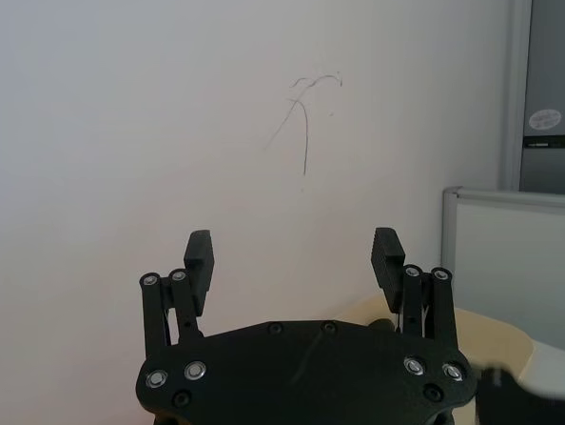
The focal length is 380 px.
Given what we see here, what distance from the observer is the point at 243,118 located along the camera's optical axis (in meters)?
0.468

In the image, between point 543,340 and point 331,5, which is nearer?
point 331,5

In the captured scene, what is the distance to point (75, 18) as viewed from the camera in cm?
33.5

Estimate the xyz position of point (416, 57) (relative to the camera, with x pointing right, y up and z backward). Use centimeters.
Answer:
(24.1, 27.8, -67.1)

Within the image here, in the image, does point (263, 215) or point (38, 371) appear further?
point (263, 215)

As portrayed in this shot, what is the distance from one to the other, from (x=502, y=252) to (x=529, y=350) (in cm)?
28.9

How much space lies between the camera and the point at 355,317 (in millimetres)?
642

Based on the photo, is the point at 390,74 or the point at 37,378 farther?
the point at 390,74

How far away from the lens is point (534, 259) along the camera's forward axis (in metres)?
0.705

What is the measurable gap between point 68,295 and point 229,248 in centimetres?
19.8

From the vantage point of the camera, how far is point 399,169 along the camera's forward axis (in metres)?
0.699

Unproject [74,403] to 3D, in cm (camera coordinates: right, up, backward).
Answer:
(-21.9, -20.1, -39.1)

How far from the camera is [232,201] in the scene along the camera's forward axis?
48.6cm

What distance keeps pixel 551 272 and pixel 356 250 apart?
1.206 feet

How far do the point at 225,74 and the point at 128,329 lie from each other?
1.033 feet

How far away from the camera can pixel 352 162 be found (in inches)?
24.34

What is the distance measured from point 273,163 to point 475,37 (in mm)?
597

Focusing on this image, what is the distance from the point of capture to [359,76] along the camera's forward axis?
1.923 feet

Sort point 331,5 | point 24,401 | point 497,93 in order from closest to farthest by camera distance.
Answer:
point 24,401 → point 331,5 → point 497,93

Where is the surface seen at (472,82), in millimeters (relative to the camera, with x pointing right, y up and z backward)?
(413, 283, -810)

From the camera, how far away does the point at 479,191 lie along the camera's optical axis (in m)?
0.766

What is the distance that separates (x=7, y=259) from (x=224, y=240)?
235 mm

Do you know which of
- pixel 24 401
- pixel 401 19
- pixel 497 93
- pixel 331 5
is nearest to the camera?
pixel 24 401
